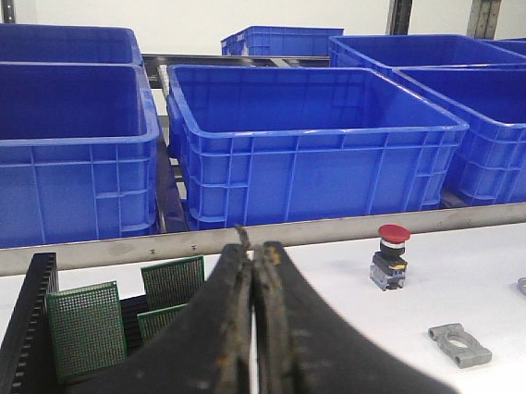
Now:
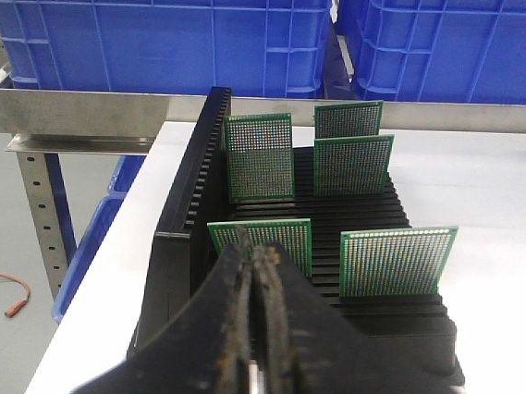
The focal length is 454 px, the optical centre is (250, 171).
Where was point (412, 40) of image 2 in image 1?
[231, 176]
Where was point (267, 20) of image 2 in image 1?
[93, 171]
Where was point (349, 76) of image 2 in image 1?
[184, 203]
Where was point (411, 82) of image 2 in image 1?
[236, 210]
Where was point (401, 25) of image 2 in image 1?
[219, 166]
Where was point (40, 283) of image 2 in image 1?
out of view
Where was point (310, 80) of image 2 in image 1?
[143, 216]
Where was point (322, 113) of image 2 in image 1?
[148, 272]
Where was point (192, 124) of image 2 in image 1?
[21, 276]
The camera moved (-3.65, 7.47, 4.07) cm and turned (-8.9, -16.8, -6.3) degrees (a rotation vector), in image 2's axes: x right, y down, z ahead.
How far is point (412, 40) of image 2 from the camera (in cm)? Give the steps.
Same point in image 1: (231, 176)
Lens distortion: small
Corrected for the turn = (231, 176) rotated by (8.9, 16.8, 6.3) degrees = (371, 109)
Parallax in y = 109 - 40 = 69 px
Pixels from centre = 109 - 171 = -62 px
Depth = (focal length * move down - pixels from centre * move ahead) / parallax = (454 * 7.47 - (-62) * 4.07) / 69 = (3391.38 - (-252.34)) / 69 = 3643.72 / 69 = 52.8 cm
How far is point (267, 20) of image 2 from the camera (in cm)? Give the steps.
Same point in image 1: (93, 171)
Lens distortion: small
Corrected for the turn = (93, 171) rotated by (8.9, 16.8, 6.3) degrees = (235, 92)
Parallax in y = 92 - 20 = 72 px
Pixels from centre = 92 - 171 = -79 px
Depth = (focal length * move down - pixels from centre * move ahead) / parallax = (454 * 7.47 - (-79) * 4.07) / 72 = (3391.38 - (-321.53)) / 72 = 3712.91 / 72 = 51.6 cm
